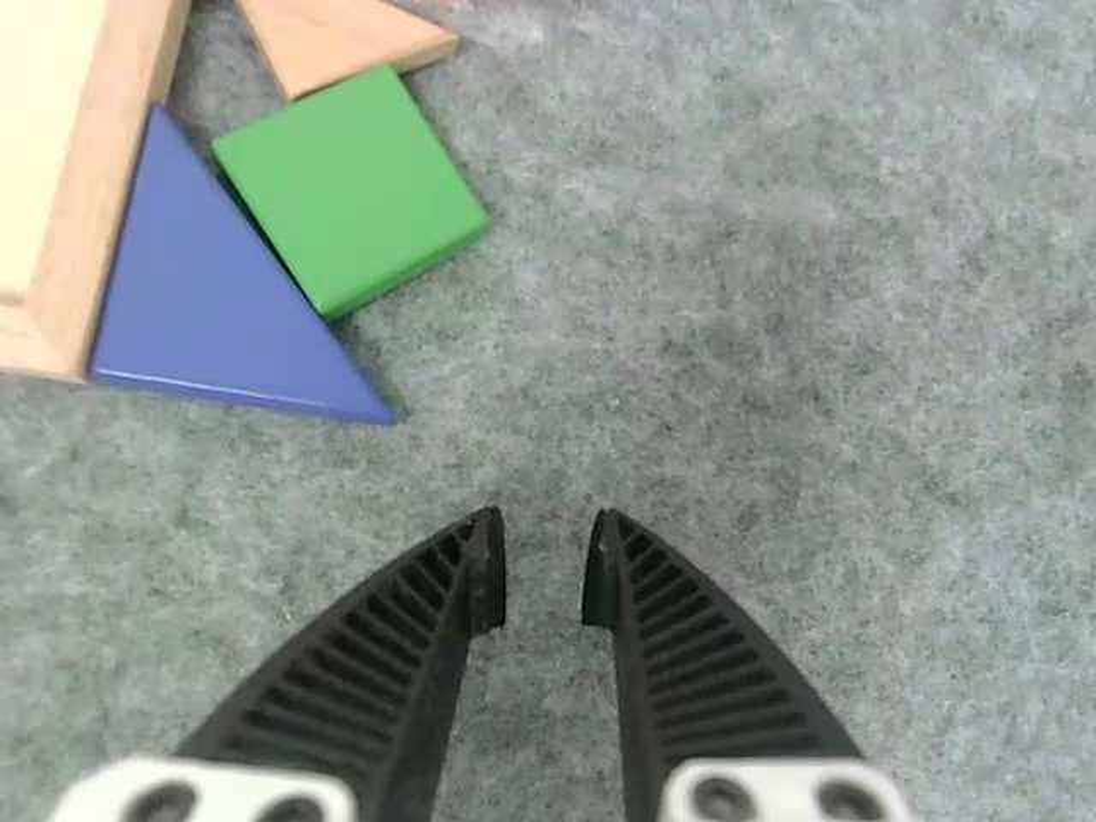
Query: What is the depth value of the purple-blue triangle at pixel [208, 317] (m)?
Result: From the viewpoint of this photo, the purple-blue triangle at pixel [208, 317] is 0.127 meters away.
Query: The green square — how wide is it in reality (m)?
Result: For the green square, the width is 0.035 meters.
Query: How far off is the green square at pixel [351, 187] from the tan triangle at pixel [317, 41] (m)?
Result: The green square at pixel [351, 187] lies at a distance from the tan triangle at pixel [317, 41] of about 0.029 meters.
